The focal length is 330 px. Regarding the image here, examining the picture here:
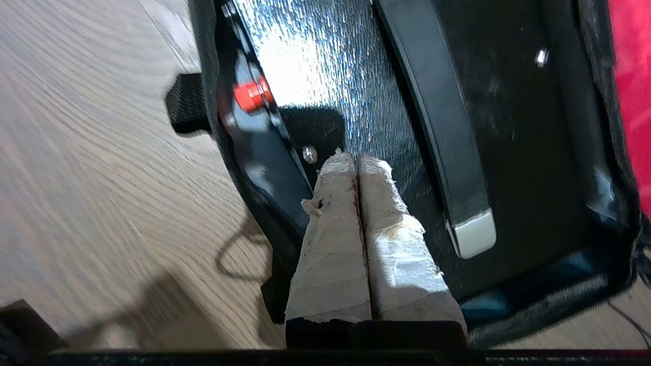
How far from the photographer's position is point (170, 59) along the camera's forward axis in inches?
11.77

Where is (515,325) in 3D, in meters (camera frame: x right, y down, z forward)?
(0.114, 0.085, 0.199)

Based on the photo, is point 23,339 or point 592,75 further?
point 23,339

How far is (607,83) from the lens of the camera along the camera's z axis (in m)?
0.189

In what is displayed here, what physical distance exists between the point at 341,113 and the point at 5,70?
317 millimetres

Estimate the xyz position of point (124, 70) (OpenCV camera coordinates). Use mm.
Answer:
(-186, -105, 296)

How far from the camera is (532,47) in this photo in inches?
7.33

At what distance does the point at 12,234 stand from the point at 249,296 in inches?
9.23

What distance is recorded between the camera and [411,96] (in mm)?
169

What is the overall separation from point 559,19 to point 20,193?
452 mm

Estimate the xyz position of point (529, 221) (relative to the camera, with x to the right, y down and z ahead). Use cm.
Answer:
(12.6, 2.2, 20.5)

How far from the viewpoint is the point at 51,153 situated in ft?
0.992

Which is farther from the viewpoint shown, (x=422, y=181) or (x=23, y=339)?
(x=23, y=339)

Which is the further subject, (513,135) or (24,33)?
(24,33)

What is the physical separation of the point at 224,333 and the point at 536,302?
300 mm

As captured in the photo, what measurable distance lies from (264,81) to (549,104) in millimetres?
167

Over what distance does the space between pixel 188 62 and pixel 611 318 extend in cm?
57.0

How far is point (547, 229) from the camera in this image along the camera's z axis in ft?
0.682

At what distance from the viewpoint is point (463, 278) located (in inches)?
8.13

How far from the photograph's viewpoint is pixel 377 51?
173 mm

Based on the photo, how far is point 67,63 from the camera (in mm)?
290
